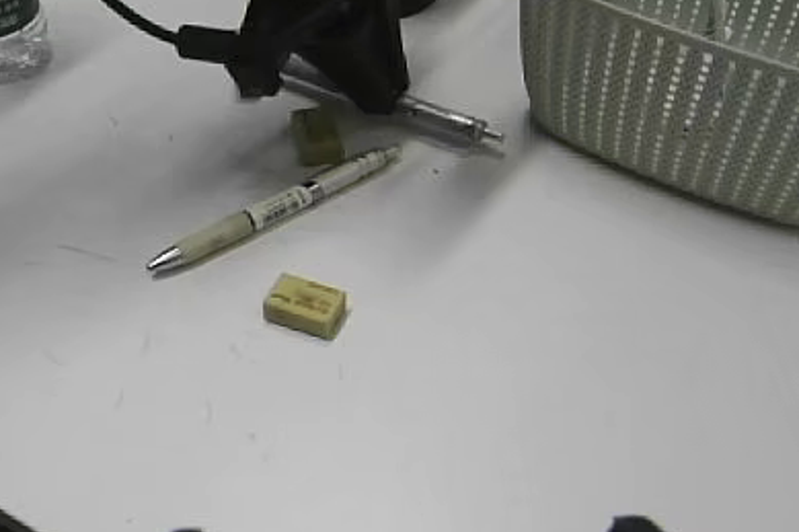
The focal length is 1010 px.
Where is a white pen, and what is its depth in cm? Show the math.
Position in the image: (292, 202)
Edges: (148, 271), (399, 149)
Size in the image = √((399 − 148)² + (271 − 149)²) = 279 px
Physical size ≈ 14.3 cm
Distance = focal length × physical size ÷ size in the image = 1010 × 14.3 ÷ 279 = 51.8 cm
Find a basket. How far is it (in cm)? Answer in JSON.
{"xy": [750, 70], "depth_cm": 43.6}
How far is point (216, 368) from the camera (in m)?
0.43
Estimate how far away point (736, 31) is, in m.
0.57
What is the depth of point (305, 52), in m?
0.49
